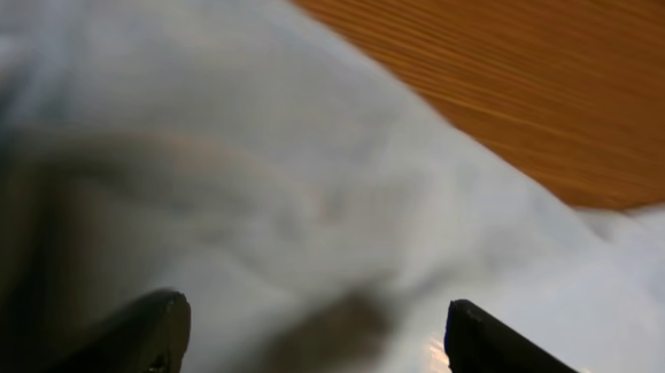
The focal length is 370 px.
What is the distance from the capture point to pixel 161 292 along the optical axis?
0.344 ft

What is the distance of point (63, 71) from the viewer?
102mm

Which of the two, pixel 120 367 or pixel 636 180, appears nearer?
pixel 120 367

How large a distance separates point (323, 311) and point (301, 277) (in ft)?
0.04

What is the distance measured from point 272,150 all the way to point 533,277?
127mm

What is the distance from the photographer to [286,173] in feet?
0.41

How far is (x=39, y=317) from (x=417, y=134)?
13.5 cm

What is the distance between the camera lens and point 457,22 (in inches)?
6.64

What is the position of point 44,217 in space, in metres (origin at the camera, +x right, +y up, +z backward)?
(-0.076, -0.008, -0.096)

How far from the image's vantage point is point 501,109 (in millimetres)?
173

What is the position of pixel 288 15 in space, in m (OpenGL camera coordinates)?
(-0.016, 0.062, -0.134)

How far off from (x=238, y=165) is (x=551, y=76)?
6.56 inches

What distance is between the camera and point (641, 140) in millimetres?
216

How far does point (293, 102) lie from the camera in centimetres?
13.0

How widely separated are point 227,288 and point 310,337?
32mm

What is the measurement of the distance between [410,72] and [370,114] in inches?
1.10

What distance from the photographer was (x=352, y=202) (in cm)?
13.4

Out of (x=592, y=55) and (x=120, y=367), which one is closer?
(x=120, y=367)

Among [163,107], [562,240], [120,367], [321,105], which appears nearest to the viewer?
[120,367]

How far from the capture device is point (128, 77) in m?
0.11

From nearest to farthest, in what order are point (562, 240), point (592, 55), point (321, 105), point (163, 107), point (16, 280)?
1. point (16, 280)
2. point (163, 107)
3. point (321, 105)
4. point (562, 240)
5. point (592, 55)

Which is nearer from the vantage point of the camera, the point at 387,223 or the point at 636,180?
the point at 387,223

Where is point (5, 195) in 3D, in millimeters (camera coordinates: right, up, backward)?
(-85, -2, -93)
